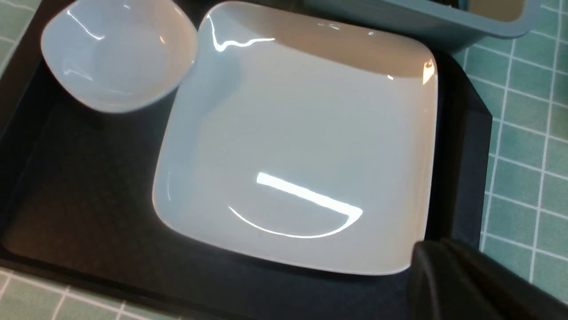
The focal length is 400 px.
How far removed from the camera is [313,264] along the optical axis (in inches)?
13.14

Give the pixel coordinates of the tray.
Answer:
(88, 200)

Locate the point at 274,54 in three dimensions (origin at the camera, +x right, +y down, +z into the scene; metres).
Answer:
(-0.019, -0.113, 0.406)

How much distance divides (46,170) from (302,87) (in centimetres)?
24.5

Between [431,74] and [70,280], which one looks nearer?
[70,280]

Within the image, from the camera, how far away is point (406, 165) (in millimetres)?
383

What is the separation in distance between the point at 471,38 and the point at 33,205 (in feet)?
1.364

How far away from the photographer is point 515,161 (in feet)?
1.330

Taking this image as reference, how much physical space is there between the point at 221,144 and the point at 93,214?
0.407ft

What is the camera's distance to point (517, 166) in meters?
0.404

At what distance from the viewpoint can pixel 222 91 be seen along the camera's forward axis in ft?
1.277

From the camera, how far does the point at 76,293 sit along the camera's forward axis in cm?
32.7

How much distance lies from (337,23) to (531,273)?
30.0cm

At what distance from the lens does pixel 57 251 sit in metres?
0.336

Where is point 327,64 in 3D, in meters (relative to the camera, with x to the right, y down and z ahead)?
(0.035, -0.104, 0.409)

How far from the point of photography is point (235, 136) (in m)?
0.378
